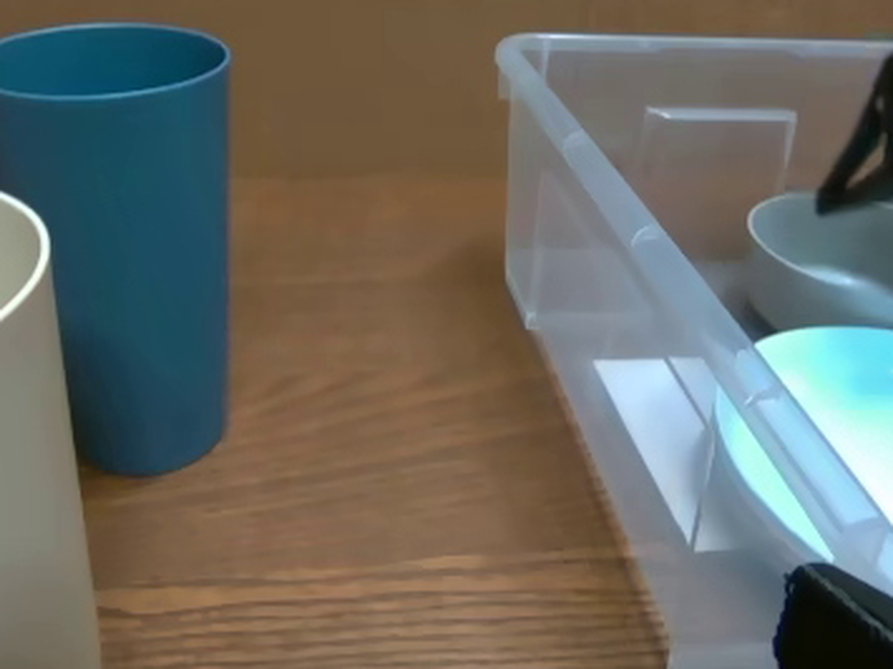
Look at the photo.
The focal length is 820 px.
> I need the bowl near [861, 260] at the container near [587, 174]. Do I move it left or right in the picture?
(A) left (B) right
(A) left
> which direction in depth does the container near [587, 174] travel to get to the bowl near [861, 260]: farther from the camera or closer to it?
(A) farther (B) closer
(A) farther
